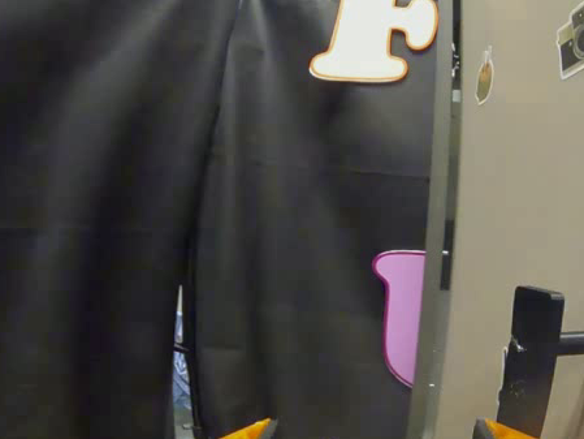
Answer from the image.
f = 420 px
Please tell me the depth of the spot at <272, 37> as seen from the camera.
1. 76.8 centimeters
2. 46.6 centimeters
1. 76.8 centimeters
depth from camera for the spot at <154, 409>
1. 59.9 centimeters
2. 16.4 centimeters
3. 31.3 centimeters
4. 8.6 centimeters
1. 59.9 centimeters
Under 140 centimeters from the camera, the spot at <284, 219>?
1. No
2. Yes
2. Yes
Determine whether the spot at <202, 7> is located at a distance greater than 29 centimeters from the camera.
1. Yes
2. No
1. Yes
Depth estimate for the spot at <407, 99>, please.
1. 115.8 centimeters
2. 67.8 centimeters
2. 67.8 centimeters
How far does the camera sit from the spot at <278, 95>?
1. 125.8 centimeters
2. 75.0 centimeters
2. 75.0 centimeters
